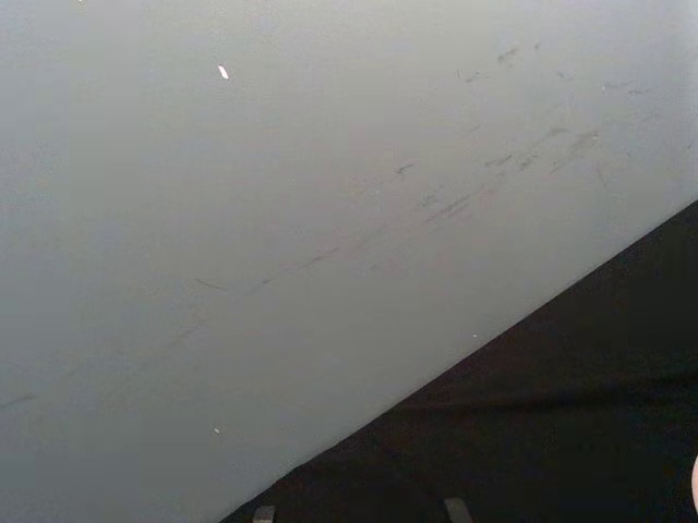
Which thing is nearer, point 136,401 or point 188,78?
point 188,78

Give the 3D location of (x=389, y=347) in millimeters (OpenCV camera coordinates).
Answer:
(35, 84, 390)

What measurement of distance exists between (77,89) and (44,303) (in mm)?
162

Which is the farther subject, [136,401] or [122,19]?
[136,401]

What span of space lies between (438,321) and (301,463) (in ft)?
0.554

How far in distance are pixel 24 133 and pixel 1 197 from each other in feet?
0.160

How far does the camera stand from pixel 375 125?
38.3cm

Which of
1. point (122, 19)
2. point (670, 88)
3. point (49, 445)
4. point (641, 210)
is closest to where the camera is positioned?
point (122, 19)

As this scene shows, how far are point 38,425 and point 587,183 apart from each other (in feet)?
1.895

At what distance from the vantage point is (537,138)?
44.3 cm

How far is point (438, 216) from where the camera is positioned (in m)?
0.424

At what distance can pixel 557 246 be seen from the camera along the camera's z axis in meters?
0.428

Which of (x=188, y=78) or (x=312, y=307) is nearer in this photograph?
(x=188, y=78)

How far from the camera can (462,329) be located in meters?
0.378

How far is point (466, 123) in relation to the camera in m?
0.412

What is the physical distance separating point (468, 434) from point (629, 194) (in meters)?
0.346

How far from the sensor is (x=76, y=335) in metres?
0.339

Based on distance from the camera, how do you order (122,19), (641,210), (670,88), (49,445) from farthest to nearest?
(670,88) > (641,210) > (49,445) > (122,19)

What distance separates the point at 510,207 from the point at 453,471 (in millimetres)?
284

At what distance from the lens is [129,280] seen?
343 mm

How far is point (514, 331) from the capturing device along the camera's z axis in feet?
1.097

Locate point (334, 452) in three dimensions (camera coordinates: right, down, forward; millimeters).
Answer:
(-12, 144, 312)

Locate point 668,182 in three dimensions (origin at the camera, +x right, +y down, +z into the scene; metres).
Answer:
(0.345, -0.079, 0.463)
